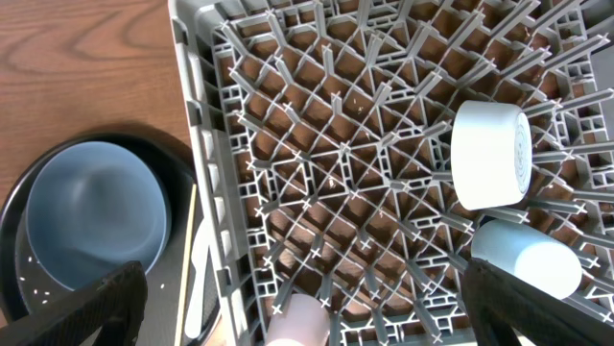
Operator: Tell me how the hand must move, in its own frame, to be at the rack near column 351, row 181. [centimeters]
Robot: Shift 5.8 centimeters right, 10.5 centimeters down and 28.6 centimeters forward.
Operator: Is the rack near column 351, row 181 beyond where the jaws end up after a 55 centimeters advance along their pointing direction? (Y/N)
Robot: N
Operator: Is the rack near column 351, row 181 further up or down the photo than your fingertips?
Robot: The rack near column 351, row 181 is further up in the photo.
